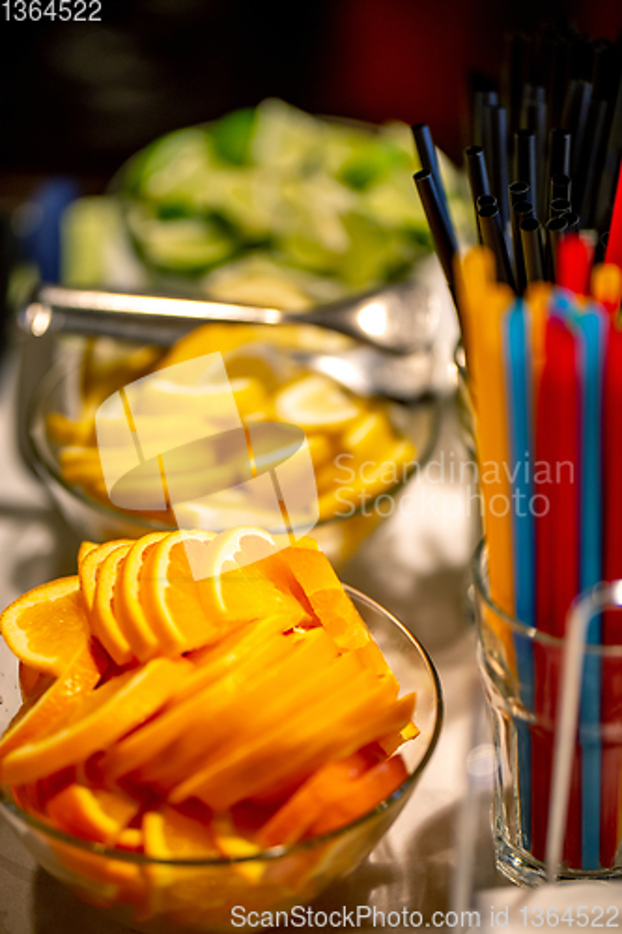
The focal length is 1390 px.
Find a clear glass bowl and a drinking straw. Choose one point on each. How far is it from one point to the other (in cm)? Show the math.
Clear glass bowl: pixel (137, 525), depth ~ 55.9 cm
Drinking straw: pixel (589, 563), depth ~ 41.2 cm
Difference in the image plane ~ 15.3 cm
Depth difference = 55.9 - 41.2 = 14.7 cm
Total distance = sqrt(difference in the image plane**2 + depth difference**2) = sqrt(15.3**2 + 14.7**2) = 21.2 cm
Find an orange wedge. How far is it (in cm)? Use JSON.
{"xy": [193, 705], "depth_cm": 42.7}
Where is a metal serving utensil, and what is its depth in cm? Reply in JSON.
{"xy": [183, 314], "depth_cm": 69.5}
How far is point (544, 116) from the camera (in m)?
0.520
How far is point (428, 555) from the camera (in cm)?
64.0
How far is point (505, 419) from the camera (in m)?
0.402
